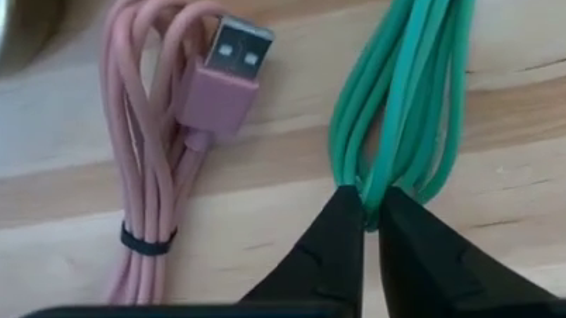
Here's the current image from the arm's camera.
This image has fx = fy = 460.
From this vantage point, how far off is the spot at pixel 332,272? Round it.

7 cm

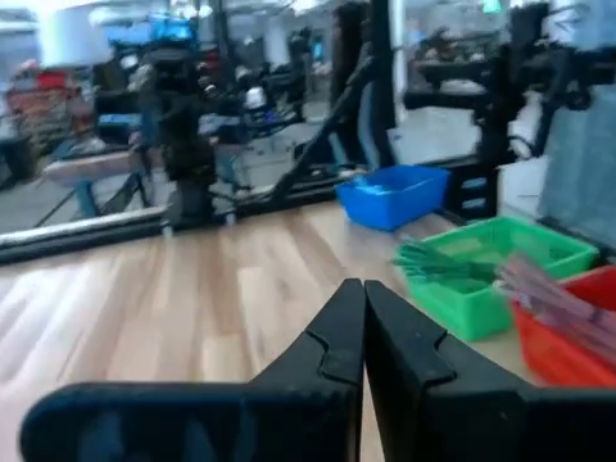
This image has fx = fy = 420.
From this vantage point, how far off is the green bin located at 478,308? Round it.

34 cm

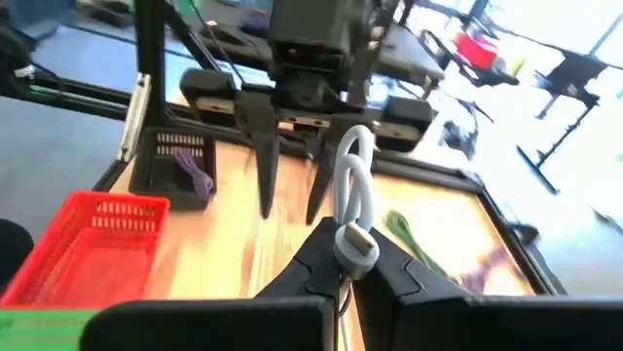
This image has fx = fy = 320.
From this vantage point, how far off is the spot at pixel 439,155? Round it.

82 cm

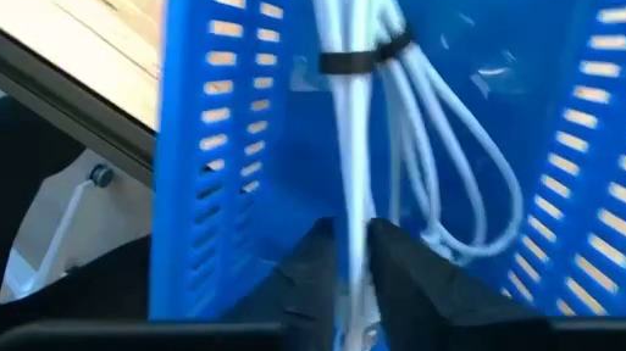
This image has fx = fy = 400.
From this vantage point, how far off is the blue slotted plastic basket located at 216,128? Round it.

11 cm

